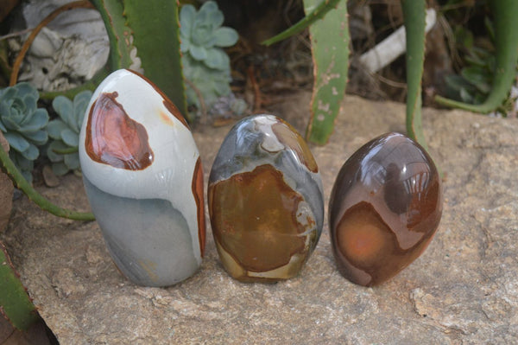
- How long do you think the orange and brown polished stone near (265,200) is?
1: 0.44 meters
2: 0.10 meters
3: 0.20 meters
- 2
- I need the length of the polished jasper stone near (143,181).
1: 0.12 meters
2: 0.23 meters
- 1
- Is the polished jasper stone near (143,181)'s width under 0.1 meters?
1: Yes
2: No
- 1
- How wide is the dark brown polished stone near (384,209), for grasping purposes?
1: 0.06 meters
2: 0.15 meters
3: 0.10 meters
- 1
